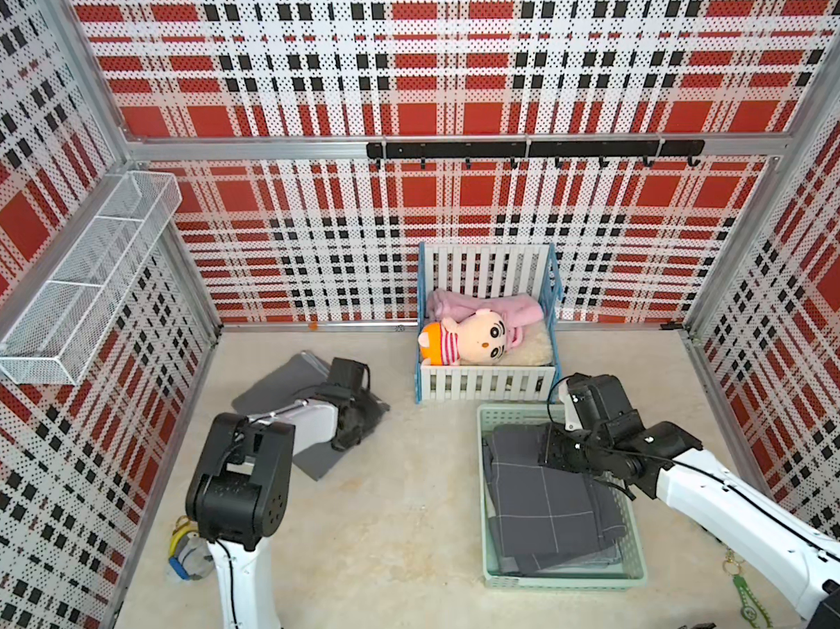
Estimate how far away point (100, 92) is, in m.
0.826
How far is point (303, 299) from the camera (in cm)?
124.3
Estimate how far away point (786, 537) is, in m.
0.462
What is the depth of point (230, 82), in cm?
84.3
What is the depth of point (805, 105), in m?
0.869
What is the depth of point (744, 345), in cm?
109.1
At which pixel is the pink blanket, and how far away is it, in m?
(441, 305), 1.077 m
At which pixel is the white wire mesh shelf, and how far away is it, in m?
(55, 338), 0.699 m
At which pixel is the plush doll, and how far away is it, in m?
(483, 336), 1.016 m
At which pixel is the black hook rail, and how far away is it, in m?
(512, 150), 0.901 m
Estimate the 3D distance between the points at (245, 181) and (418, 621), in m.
0.861
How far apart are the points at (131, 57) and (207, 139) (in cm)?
15.2
